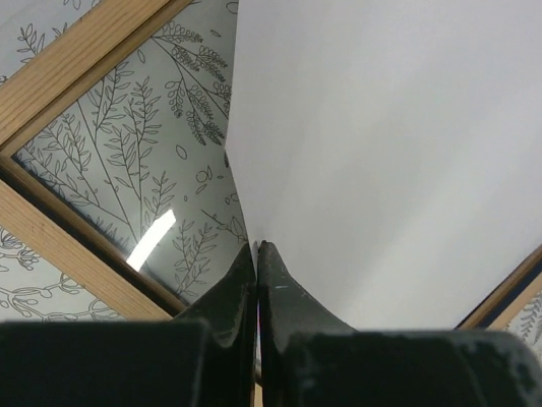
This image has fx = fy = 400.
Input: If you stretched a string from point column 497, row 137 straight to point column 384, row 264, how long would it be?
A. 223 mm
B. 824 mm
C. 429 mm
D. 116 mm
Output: D. 116 mm
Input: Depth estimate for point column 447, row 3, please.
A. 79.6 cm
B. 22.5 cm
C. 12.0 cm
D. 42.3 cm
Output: B. 22.5 cm
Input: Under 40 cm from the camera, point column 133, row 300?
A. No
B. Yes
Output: B. Yes
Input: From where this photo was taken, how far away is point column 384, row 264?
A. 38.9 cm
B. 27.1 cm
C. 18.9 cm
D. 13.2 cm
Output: B. 27.1 cm
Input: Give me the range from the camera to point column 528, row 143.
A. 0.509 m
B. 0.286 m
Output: B. 0.286 m
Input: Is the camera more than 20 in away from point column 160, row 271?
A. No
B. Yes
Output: A. No
